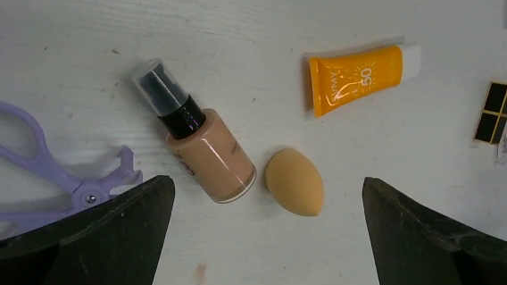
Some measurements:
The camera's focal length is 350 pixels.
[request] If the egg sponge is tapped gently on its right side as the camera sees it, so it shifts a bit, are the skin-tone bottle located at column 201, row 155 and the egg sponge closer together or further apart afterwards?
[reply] closer together
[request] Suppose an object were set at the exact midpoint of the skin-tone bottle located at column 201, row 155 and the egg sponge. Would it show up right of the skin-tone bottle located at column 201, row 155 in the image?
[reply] yes
